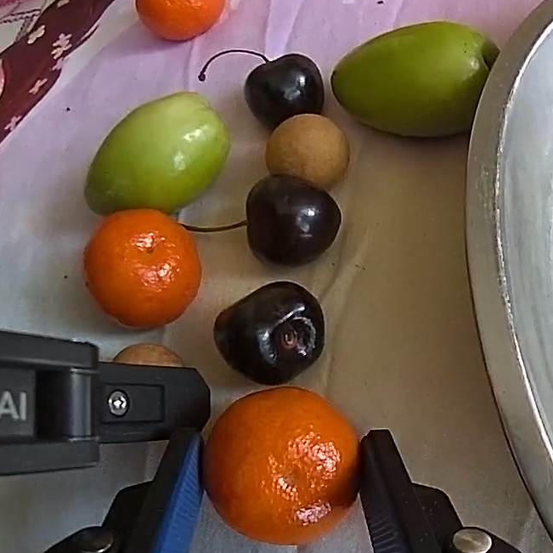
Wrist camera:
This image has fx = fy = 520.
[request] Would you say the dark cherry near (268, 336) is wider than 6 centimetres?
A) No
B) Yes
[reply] A
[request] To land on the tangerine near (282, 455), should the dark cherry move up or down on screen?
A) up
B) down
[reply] B
